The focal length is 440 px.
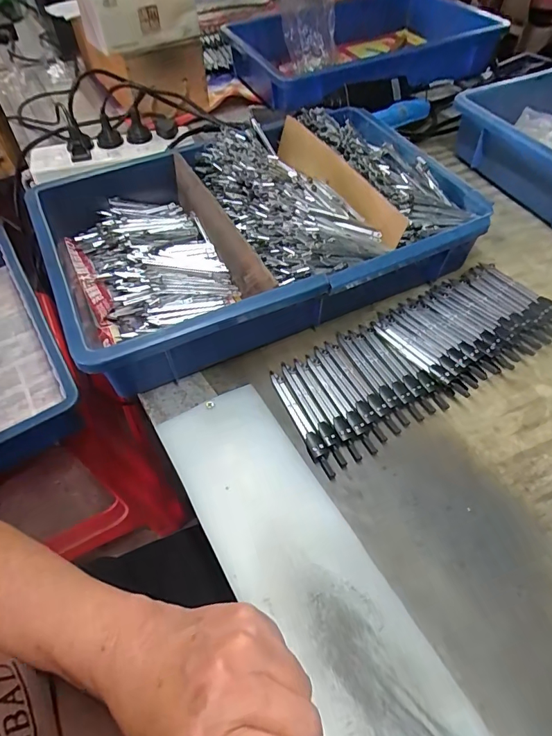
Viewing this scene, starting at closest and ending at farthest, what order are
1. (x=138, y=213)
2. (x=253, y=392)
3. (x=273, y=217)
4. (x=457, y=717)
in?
(x=457, y=717) → (x=253, y=392) → (x=273, y=217) → (x=138, y=213)

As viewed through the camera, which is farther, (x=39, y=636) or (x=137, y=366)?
(x=137, y=366)

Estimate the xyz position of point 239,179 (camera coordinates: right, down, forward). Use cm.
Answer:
(-4.0, -20.6, 48.3)

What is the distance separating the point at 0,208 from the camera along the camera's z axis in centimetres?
79.7

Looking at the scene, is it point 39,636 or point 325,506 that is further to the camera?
point 325,506

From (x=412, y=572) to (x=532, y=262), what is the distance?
1.237 ft

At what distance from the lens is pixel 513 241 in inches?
20.30

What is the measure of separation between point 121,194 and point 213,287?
175 millimetres

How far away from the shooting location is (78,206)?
20.02 inches

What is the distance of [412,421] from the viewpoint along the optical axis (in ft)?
1.260

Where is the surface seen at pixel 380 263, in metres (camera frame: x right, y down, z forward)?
(0.095, -0.095, 0.399)

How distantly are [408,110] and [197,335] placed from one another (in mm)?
514

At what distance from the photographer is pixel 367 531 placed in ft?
1.080

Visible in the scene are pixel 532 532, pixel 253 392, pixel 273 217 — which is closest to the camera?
pixel 532 532

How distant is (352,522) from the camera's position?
33.5 centimetres

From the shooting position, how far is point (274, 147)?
1.821ft

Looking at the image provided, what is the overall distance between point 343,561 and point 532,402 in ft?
0.739

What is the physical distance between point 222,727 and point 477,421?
0.301 meters

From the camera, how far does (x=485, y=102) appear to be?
583mm

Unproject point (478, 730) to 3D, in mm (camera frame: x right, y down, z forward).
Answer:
(116, 208, 253)

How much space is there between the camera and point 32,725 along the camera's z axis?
0.210 m

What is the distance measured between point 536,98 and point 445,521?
60.6 cm

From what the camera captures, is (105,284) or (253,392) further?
(105,284)
